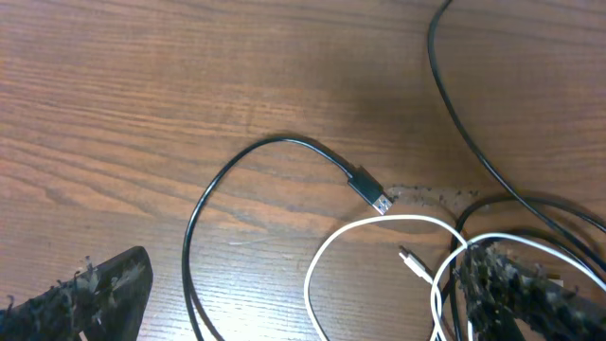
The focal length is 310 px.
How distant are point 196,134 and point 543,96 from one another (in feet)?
1.016

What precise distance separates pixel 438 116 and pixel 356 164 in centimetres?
8.4

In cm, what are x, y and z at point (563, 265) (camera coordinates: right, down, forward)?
(21.0, 7.7, 24.2)

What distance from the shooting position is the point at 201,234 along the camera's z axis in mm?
269

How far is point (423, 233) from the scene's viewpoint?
0.255 meters

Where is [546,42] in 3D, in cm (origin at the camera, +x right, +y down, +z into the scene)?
(22.0, -11.3, 27.2)

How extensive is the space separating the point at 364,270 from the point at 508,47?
0.775 feet

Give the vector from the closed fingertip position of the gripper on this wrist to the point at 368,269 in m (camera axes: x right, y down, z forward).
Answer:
(0.057, 0.048, 0.160)

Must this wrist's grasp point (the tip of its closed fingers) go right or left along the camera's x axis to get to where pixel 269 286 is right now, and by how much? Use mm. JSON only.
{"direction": "left", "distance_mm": 26}

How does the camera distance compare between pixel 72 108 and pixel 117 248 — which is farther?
pixel 72 108

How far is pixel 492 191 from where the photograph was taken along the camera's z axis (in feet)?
0.839

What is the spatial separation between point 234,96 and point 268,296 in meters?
0.180

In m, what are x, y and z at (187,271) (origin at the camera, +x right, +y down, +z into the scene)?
(-0.097, 0.088, 0.265)

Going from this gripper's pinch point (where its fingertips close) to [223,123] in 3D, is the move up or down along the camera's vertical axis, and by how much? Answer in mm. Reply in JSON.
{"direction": "up", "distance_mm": 77}

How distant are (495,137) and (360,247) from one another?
0.493 ft

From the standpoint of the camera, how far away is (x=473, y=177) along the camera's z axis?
259mm

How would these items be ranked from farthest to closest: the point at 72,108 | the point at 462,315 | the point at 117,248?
the point at 72,108 > the point at 117,248 > the point at 462,315

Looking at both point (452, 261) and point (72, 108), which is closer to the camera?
point (452, 261)

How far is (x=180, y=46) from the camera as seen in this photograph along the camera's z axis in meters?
0.299

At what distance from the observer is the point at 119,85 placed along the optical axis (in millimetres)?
297

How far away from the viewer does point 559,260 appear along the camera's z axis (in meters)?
0.243

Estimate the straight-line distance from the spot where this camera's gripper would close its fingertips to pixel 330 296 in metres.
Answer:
0.175

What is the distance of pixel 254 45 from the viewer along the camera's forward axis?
29.3cm

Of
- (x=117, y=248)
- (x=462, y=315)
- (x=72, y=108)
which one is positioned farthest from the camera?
(x=72, y=108)

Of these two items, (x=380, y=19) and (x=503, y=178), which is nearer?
(x=503, y=178)

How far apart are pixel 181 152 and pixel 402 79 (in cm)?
21.3

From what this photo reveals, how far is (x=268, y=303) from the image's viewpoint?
0.840ft
